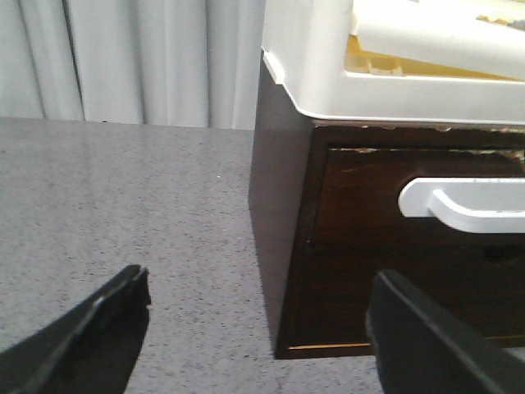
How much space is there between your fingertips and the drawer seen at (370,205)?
17.5 centimetres
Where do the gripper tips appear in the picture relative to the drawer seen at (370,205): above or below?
Below
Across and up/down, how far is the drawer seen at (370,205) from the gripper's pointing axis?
Right: 7.5 centimetres; down: 4.0 centimetres
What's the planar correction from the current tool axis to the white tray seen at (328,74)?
Right: 4.1 centimetres; up: 4.7 centimetres
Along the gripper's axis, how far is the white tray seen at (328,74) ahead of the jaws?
14.8 centimetres
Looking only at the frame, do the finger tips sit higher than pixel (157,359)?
Yes
